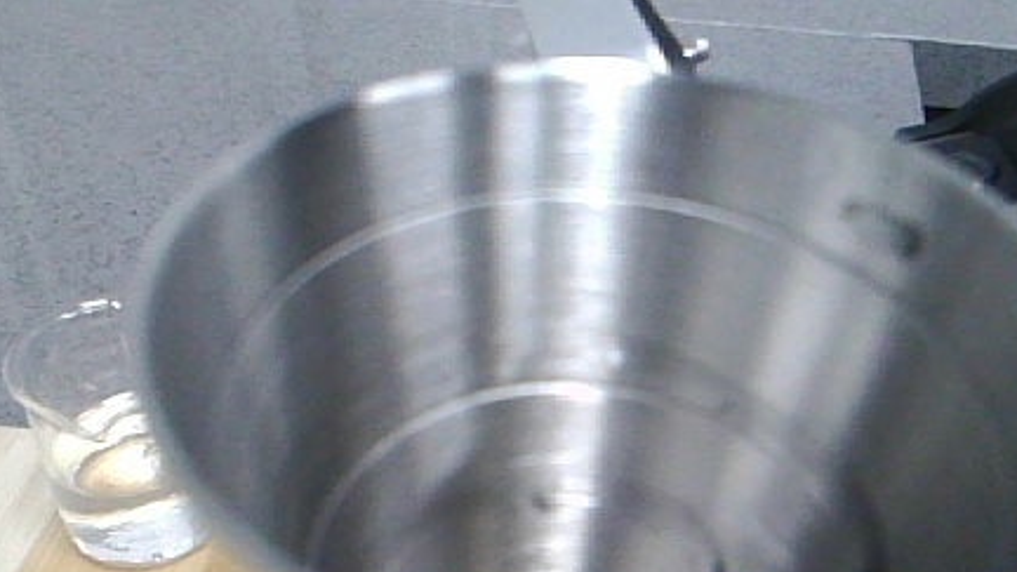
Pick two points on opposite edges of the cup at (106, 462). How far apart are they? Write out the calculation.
Actual size ≈ 7.1 cm
Edges: (53, 318), (145, 565)
Size in the image = √((145 − 53)² + (565 − 318)²) = 264 px
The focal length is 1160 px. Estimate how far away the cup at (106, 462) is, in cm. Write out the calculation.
Distance from the camera = focal length × actual size ÷ size in the image = 1160 × 7.1 ÷ 264 = 31.2 cm
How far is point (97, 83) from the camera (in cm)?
59.0
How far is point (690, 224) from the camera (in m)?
0.103
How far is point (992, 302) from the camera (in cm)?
8.6
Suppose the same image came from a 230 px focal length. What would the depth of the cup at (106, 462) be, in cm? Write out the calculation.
Distance from the camera = focal length × actual size ÷ size in the image = 230 × 7.1 ÷ 264 = 6.2 cm
